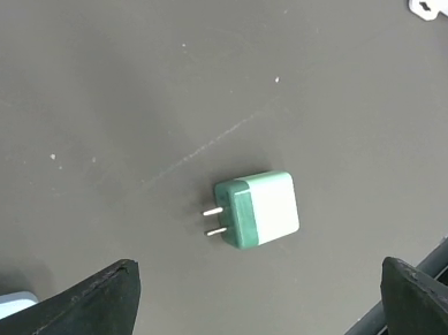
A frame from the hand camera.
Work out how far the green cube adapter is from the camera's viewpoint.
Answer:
11 inches
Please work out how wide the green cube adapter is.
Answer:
2 inches
